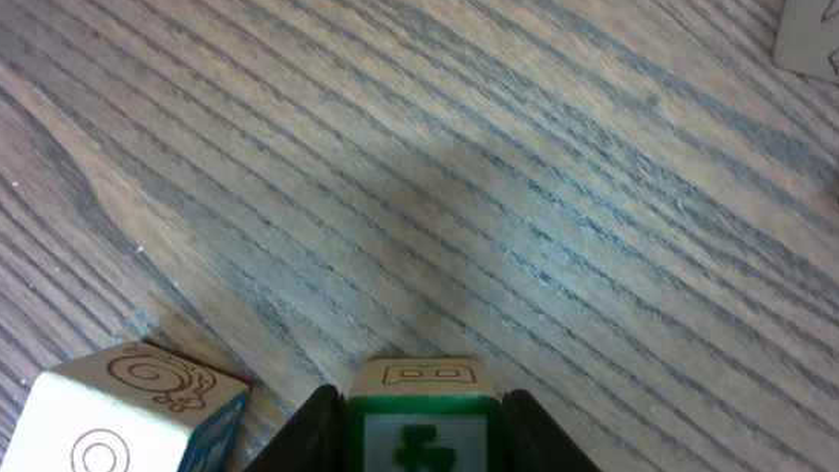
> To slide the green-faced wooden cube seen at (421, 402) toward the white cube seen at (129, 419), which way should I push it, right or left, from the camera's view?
left
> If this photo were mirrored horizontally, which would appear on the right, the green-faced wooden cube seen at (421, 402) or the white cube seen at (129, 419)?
the white cube
